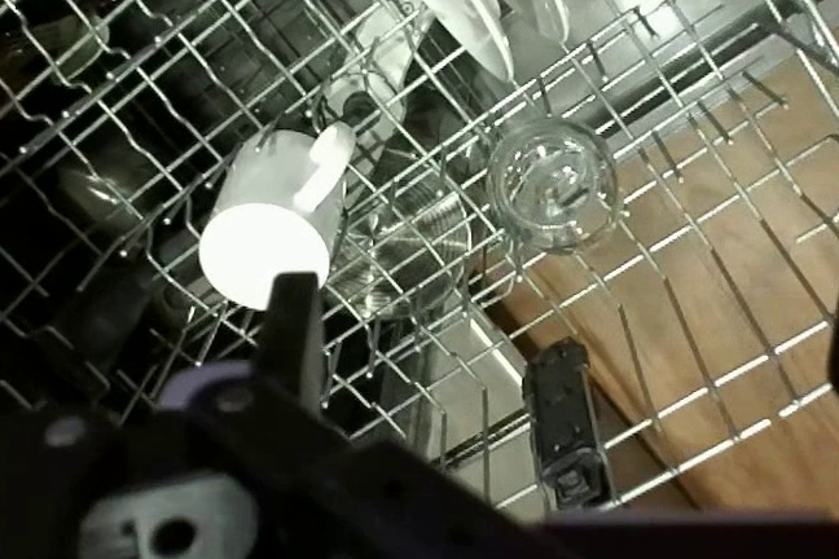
Q: Would shoving the white mug rightward bring it closer to the middle of the picture?
A: Yes.
Q: The white mug would fall on which page of a book spread, right or left, if the image is printed as-is?
A: Left.
